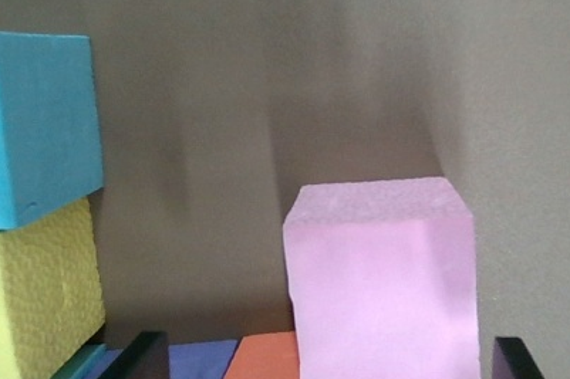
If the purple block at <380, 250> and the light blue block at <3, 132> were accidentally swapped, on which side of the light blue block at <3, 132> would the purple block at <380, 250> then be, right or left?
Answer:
left
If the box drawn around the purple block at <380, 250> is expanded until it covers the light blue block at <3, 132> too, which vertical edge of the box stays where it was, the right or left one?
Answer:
right
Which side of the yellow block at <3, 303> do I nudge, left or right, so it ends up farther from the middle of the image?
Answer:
right
